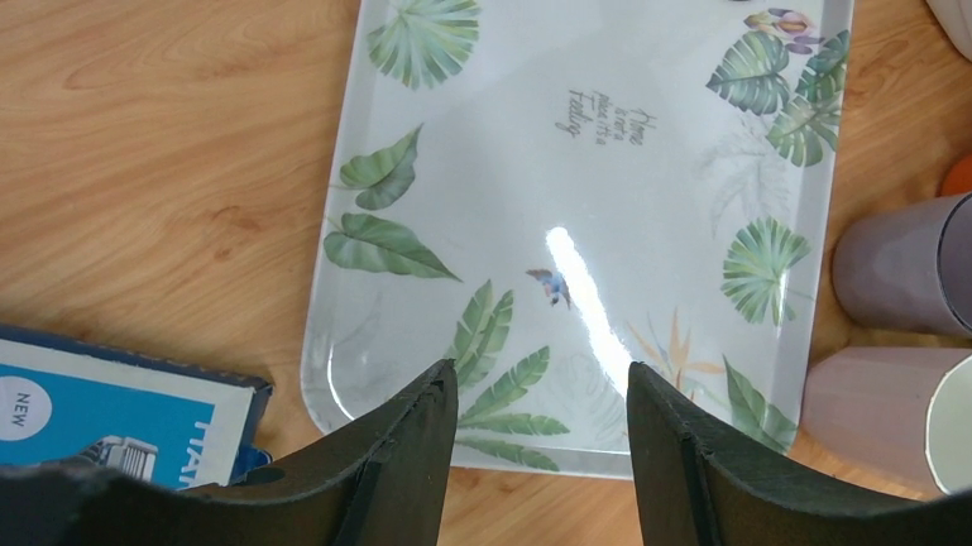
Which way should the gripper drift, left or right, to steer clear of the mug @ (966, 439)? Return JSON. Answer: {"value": "left"}
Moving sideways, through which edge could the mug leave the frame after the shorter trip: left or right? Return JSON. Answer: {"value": "right"}
